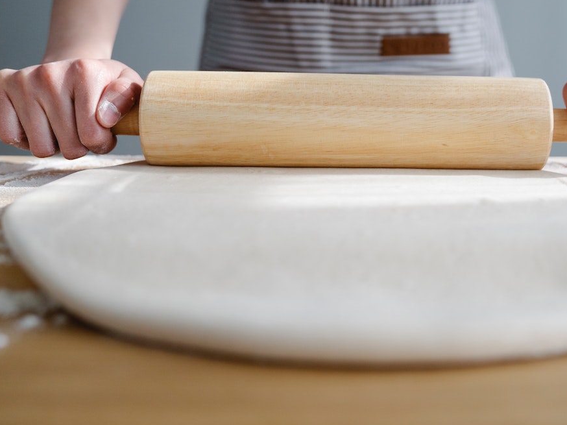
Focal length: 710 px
depth of the rolling pin at (345, 121)
It's 45.2cm away.
depth from camera for the rolled out dough at (351, 263)
29.4cm.
Work out how far the brown leather label on apron at (414, 44) is from the camera's viewpoint.
Roughly 61.0cm.
